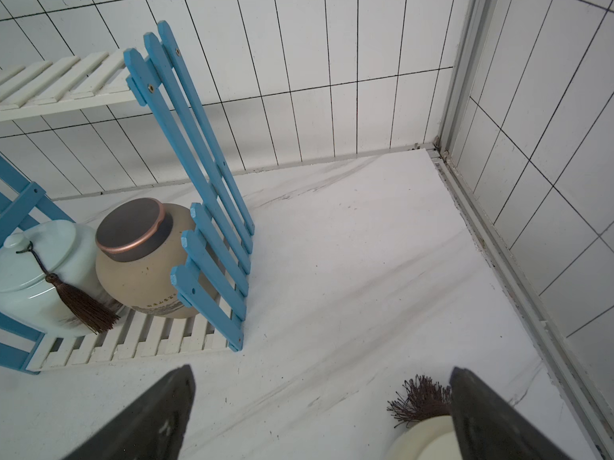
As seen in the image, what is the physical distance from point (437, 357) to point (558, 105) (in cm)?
32.7

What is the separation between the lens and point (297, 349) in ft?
1.142

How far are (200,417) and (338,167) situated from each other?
18.00 inches

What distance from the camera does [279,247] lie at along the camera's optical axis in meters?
0.459

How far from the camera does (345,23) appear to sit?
444 millimetres

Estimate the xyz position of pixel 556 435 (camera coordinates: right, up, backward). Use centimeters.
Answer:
(24.9, -19.1, -25.0)

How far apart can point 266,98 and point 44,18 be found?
1.138 ft

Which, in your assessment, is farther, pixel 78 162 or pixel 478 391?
pixel 78 162

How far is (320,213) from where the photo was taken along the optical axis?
0.493 meters

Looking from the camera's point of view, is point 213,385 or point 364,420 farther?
point 213,385

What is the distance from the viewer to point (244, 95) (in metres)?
0.524

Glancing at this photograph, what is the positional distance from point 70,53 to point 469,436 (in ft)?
2.241

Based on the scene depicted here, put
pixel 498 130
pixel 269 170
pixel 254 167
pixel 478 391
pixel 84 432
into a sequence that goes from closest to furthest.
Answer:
pixel 478 391 → pixel 84 432 → pixel 498 130 → pixel 269 170 → pixel 254 167

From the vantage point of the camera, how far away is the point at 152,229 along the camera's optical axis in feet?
0.938

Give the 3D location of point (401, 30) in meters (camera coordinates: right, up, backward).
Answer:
(0.163, 0.319, -0.450)

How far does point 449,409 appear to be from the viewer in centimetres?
27.8

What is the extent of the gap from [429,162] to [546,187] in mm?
216

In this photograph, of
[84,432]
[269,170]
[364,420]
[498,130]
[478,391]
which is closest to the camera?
[478,391]

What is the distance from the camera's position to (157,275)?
0.950 ft

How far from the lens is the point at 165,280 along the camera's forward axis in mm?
294

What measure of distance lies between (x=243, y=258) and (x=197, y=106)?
0.662 ft

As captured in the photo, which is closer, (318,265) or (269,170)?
(318,265)

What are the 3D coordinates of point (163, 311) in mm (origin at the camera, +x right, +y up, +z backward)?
(-170, -91, -325)
